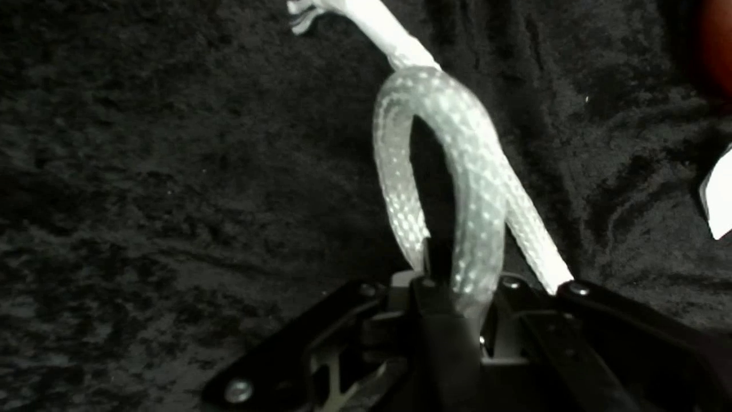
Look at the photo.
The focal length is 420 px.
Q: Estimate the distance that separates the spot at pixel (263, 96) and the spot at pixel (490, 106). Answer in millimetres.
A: about 89 mm
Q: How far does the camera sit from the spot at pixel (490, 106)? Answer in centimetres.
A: about 16.9 cm
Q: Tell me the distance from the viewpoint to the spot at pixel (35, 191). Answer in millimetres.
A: about 155 mm
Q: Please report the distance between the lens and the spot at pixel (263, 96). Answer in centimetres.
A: about 15.6 cm
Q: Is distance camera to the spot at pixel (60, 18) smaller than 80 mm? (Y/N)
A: N
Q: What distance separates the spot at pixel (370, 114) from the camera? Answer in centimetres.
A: about 16.3 cm
